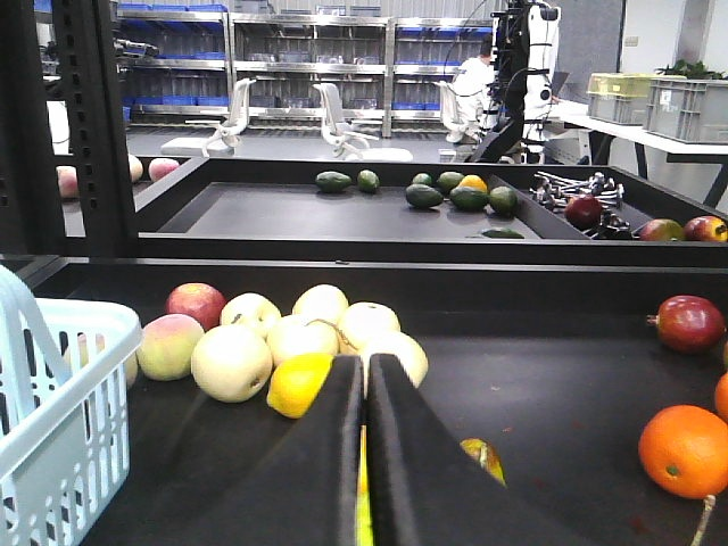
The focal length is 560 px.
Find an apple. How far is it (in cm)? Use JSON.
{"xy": [171, 338], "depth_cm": 64.1}
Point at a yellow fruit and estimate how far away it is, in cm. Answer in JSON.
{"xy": [297, 380], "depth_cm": 56.8}
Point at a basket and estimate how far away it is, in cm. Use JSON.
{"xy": [64, 432], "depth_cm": 38.7}
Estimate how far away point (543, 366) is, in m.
0.705
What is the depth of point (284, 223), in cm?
123.8
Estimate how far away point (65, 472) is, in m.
0.396
